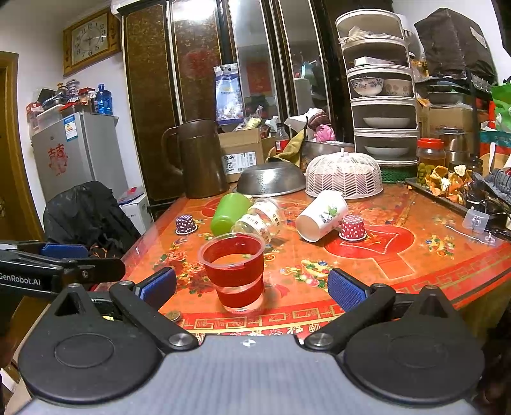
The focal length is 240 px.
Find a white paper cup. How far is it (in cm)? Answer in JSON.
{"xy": [322, 215], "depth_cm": 36.3}
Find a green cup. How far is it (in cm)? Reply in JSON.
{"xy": [229, 213], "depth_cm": 41.5}
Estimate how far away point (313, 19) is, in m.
1.06
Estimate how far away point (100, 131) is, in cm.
138.6
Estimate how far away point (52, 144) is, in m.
1.10
